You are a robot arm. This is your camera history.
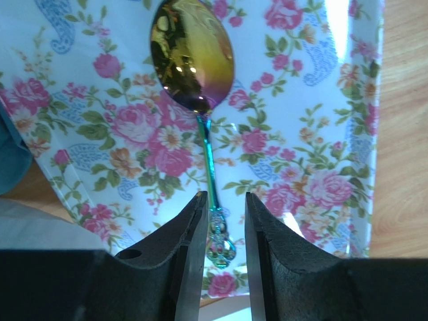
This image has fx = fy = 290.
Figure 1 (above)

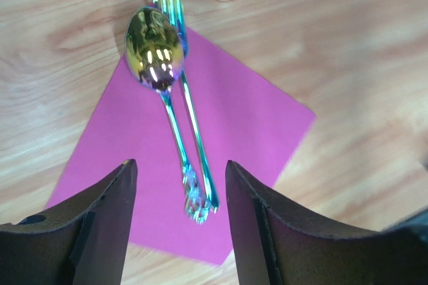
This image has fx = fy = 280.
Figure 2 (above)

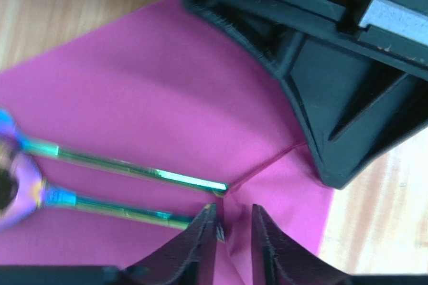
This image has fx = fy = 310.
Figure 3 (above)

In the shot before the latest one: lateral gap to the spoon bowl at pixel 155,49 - 18 mm to the left
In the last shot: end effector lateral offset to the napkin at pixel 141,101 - 44 mm to the left
